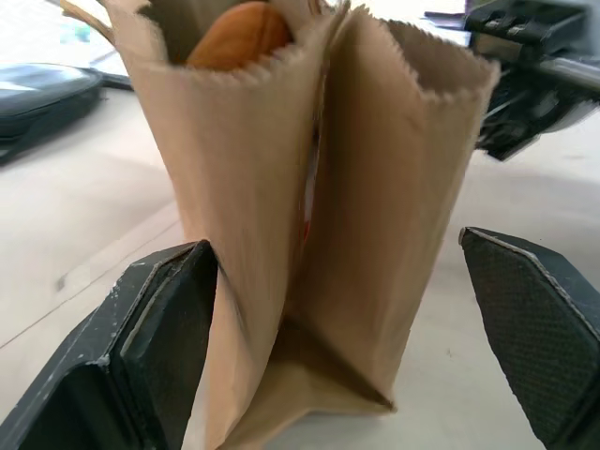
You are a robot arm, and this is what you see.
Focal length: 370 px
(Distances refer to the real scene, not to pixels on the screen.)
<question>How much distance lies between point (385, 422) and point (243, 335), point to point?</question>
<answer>Around 3.1 in.</answer>
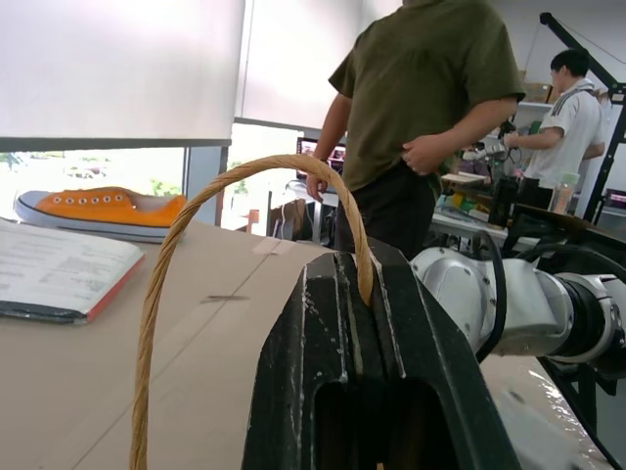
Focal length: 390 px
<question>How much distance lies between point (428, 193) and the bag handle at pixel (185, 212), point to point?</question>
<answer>Around 40.4 in.</answer>
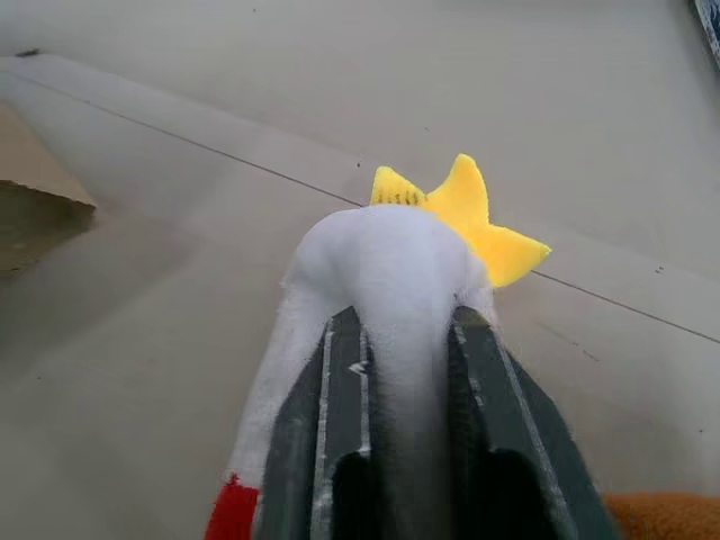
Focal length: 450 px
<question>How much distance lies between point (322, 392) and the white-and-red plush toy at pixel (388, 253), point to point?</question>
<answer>Around 1.2 in.</answer>
